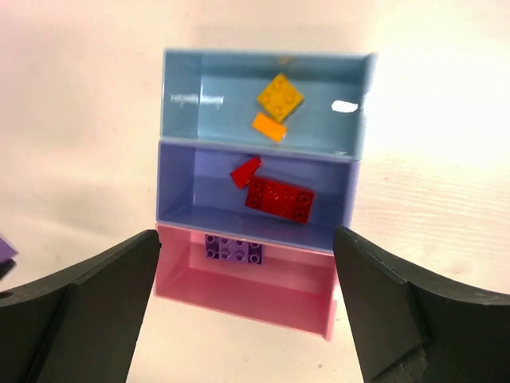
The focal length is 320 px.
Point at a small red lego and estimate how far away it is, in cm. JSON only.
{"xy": [241, 175], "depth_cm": 31.0}
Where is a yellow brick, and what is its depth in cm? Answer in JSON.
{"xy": [280, 97], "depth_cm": 28.5}
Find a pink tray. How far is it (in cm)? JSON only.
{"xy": [289, 291], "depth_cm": 32.6}
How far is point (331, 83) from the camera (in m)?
0.290
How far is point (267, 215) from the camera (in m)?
0.325
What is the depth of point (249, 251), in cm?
31.9
